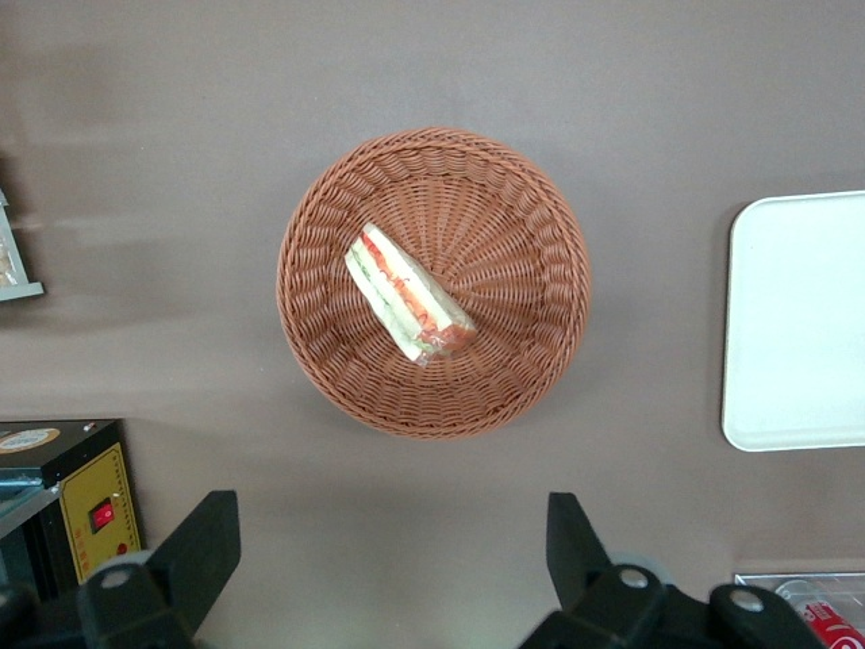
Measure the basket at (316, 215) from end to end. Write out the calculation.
Actual size ≈ 28.8 cm
Edge pixels: (323, 174), (543, 393)
Size in the image = √((543 - 323)² + (393 - 174)²) = 310 px
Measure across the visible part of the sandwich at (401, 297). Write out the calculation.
Actual size ≈ 5.7 cm
Edge pixels: (379, 318), (428, 273)
Size in the image = √((428 - 379)² + (318 - 273)²) = 67 px
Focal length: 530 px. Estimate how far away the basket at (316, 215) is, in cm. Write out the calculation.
Distance = focal length · actual size / size in the image = 530 · 28.8 / 310 = 49.2 cm
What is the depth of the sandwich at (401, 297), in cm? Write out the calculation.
Distance = focal length · actual size / size in the image = 530 · 5.7 / 67 = 45.1 cm
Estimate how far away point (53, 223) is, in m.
0.546
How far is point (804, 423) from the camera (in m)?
0.558
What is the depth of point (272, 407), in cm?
58.3
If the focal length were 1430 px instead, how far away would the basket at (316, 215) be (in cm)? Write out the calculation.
Distance = focal length · actual size / size in the image = 1430 · 28.8 / 310 = 132.9 cm
